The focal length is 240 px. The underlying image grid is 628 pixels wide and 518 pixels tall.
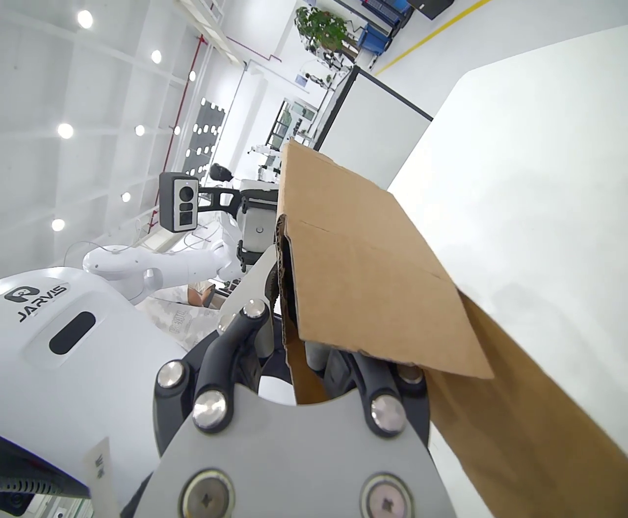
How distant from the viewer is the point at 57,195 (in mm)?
3426

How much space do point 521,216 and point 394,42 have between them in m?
5.530

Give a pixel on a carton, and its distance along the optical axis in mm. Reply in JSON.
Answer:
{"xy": [363, 275], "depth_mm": 95}

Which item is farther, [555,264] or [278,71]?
[278,71]

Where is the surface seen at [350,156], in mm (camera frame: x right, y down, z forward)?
(176, -395, 966)

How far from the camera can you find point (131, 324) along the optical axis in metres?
0.360

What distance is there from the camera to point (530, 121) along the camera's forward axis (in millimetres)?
338

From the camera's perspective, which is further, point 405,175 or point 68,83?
point 68,83

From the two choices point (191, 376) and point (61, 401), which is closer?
point (191, 376)

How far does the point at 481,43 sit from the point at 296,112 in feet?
16.798

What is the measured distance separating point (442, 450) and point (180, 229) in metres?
0.411

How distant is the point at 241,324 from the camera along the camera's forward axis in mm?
81

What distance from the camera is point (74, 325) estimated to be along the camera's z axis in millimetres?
293

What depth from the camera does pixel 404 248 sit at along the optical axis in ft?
0.399

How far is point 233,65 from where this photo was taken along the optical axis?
5.826m

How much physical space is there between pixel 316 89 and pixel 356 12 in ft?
6.509

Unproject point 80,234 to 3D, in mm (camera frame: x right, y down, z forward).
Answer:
(-4111, -331, 4104)

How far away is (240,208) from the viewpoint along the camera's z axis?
0.340m
